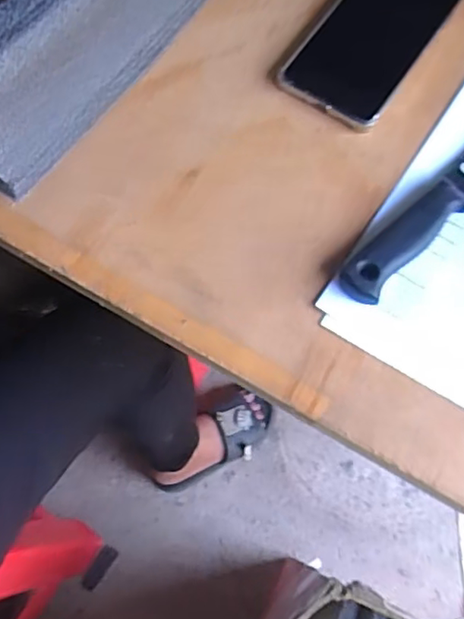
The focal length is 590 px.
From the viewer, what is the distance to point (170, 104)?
1.383 feet

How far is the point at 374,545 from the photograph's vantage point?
101.8cm

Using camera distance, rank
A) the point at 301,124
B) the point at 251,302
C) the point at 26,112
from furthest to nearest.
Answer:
the point at 301,124 → the point at 251,302 → the point at 26,112

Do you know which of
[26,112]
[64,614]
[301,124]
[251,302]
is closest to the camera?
[26,112]

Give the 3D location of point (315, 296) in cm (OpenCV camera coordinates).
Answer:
(5.2, -0.8, 37.0)

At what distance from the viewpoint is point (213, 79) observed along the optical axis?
0.431m

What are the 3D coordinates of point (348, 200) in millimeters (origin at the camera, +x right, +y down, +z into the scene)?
(78, -73, 396)

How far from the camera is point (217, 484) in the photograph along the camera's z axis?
41.36 inches

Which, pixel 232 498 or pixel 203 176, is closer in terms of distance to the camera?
pixel 203 176

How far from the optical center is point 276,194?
39.9 centimetres

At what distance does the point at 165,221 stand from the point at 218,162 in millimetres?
57

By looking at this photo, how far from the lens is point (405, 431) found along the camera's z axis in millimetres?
341

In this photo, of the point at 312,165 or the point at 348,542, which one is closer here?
the point at 312,165

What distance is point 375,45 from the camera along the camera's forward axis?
0.419 m

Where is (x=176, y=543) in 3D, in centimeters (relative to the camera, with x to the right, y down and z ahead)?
(-9.5, 40.2, 102.5)

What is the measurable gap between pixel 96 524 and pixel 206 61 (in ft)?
2.750

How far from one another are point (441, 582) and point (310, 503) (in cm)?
24.4

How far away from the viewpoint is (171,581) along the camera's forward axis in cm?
100.9

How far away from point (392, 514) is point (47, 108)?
920 mm

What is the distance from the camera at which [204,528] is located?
1.028 metres

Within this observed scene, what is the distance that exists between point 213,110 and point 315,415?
226 millimetres

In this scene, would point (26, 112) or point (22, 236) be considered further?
point (22, 236)

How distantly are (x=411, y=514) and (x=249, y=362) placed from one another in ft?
2.650
